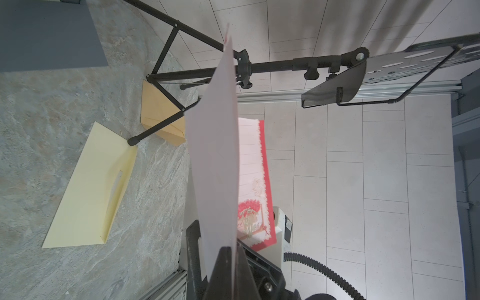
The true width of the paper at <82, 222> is 11 centimetres.
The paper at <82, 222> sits 32 centimetres from the camera.
